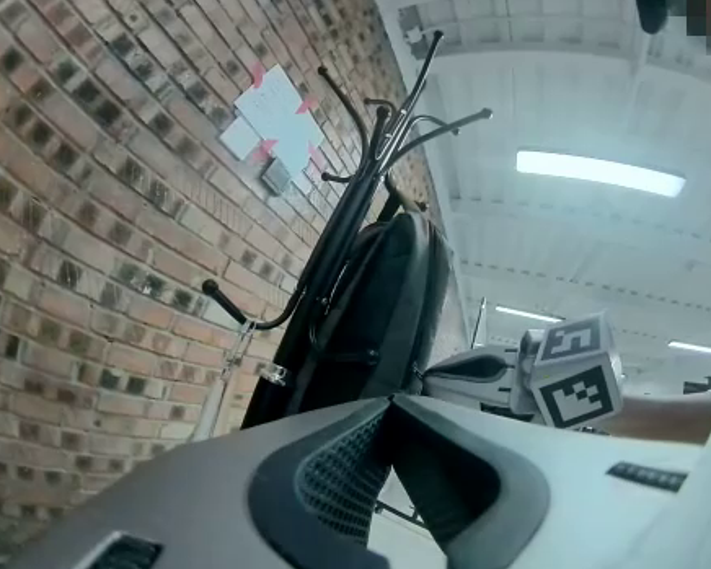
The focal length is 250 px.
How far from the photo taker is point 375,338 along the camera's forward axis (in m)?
0.293

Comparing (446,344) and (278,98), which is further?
(446,344)

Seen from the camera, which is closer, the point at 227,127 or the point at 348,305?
the point at 348,305

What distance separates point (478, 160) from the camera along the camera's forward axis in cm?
163.0

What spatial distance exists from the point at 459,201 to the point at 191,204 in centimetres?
217.9

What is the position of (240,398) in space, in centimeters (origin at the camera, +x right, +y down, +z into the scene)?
(-37.8, 36.8, 73.3)

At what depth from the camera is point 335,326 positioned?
0.329 m

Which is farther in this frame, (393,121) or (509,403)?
(393,121)

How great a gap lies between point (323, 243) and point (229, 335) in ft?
1.567

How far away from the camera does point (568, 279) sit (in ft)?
7.560

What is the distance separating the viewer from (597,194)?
4.291 ft

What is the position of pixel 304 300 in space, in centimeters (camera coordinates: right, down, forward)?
(-7.5, 2.4, 35.5)

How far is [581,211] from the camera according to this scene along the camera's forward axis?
1.515 meters

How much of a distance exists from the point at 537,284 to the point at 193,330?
3235 millimetres

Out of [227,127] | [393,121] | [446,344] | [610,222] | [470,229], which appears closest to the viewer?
[393,121]

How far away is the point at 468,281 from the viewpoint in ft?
9.864

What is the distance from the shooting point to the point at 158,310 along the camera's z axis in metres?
0.501

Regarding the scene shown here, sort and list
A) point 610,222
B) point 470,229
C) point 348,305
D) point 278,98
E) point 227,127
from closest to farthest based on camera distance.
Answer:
point 348,305 < point 227,127 < point 278,98 < point 610,222 < point 470,229

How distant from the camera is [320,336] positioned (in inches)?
13.21

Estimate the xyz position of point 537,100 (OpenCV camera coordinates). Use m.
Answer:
(1.058, -1.120, 1.023)

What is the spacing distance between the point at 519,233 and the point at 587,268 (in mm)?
961

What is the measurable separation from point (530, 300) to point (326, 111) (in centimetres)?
326.4

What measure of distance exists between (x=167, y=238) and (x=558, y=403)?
0.703m
